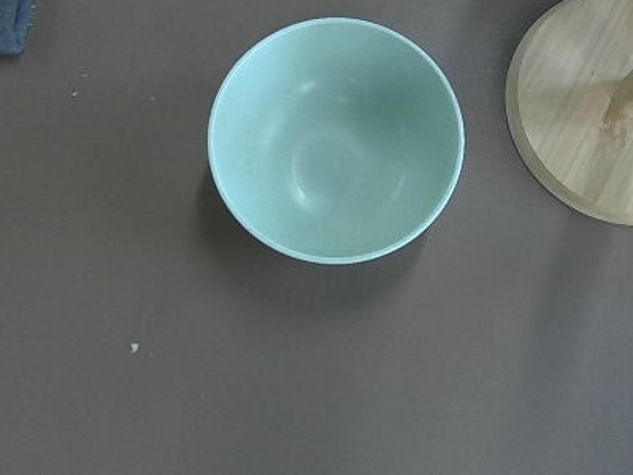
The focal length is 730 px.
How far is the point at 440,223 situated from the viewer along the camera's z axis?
1.412 ft

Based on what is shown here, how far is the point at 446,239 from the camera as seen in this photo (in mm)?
429

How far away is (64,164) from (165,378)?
140mm

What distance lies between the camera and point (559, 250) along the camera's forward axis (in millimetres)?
424

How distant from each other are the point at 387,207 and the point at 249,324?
0.103 metres

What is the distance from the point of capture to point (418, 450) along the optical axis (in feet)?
1.348

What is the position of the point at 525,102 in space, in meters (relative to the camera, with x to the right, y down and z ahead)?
(0.125, -0.081, 0.427)

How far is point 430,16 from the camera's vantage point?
45.0 centimetres

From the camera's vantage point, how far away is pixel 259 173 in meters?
0.414

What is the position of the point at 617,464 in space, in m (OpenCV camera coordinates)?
(0.167, 0.126, 0.404)

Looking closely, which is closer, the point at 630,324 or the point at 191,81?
the point at 630,324

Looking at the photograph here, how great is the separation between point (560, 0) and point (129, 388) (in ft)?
1.145

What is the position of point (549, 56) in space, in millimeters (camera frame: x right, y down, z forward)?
(141, -110, 431)

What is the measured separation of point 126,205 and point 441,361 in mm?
205

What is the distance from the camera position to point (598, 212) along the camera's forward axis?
42.1cm

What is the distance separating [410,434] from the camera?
1.353 feet

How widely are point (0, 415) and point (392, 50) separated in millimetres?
295

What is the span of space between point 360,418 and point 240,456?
0.069 meters

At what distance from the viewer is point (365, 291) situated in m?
0.426

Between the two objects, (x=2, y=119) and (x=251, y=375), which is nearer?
(x=251, y=375)

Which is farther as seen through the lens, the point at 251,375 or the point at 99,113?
the point at 99,113
